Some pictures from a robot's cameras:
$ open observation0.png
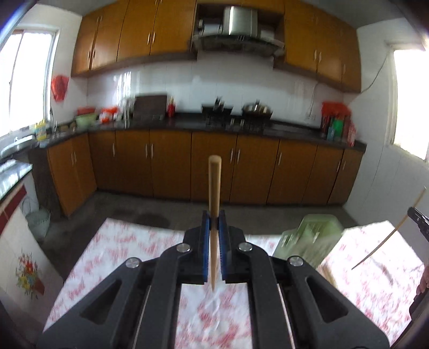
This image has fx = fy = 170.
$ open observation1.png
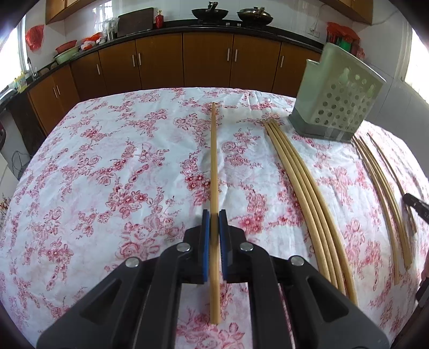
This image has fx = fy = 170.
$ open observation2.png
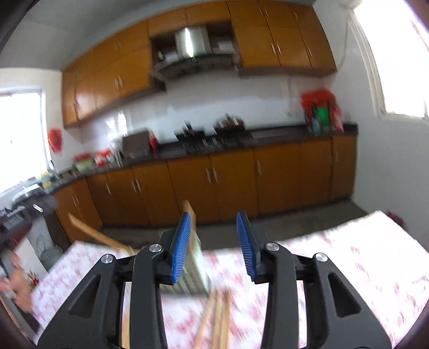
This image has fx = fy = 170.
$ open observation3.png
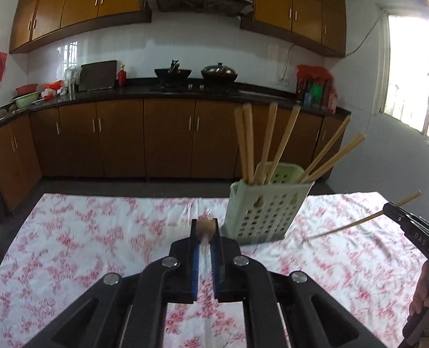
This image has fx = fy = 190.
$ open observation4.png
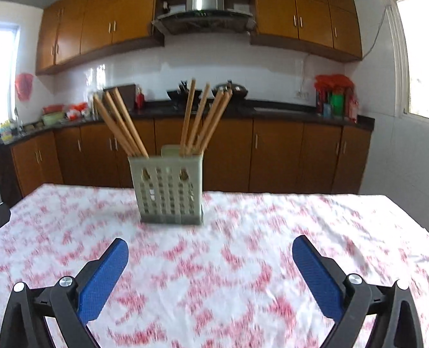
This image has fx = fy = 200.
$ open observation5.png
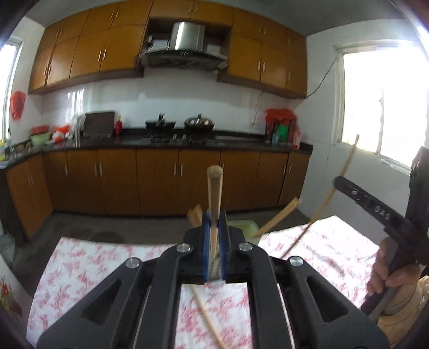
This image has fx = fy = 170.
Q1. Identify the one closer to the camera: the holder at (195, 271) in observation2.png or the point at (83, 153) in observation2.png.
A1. holder at (195, 271) in observation2.png

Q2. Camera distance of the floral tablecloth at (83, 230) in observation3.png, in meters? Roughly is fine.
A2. 0.3

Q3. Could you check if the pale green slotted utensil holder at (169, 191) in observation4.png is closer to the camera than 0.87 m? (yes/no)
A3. Yes

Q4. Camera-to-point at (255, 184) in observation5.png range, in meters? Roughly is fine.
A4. 1.7

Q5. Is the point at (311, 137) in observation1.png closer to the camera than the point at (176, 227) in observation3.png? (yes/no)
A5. Yes

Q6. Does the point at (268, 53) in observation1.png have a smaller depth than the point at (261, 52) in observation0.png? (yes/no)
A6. Yes

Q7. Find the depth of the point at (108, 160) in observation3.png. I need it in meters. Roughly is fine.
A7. 1.4

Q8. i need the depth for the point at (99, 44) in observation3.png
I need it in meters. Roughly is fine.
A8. 1.3

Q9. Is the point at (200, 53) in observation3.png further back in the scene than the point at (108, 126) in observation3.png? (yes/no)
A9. Yes

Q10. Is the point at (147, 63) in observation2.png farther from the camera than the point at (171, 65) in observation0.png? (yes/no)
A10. No

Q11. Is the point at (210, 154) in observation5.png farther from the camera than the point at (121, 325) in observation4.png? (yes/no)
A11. Yes

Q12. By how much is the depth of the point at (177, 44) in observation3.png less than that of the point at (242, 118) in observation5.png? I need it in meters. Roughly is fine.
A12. 0.5

